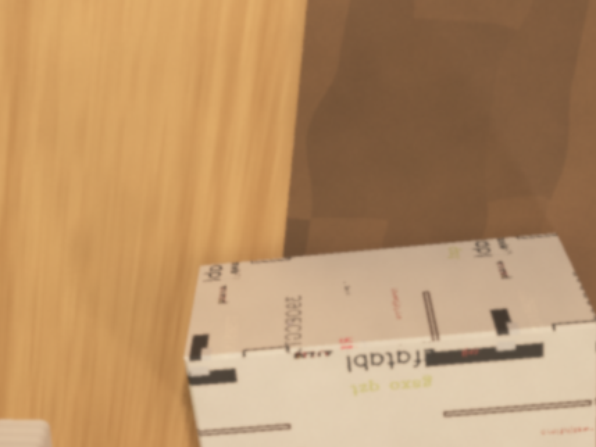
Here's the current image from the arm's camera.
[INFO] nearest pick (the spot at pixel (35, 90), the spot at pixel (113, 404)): the spot at pixel (35, 90)
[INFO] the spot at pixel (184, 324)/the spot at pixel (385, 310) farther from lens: the spot at pixel (184, 324)
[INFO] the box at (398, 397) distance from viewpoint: 23.9 cm
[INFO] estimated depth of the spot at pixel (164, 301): 28.1 cm
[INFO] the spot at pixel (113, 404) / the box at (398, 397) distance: 9.5 cm
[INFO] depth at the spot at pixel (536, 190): 26.5 cm
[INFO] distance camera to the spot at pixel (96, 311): 28.2 cm
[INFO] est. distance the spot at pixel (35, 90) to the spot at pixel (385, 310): 10.0 cm
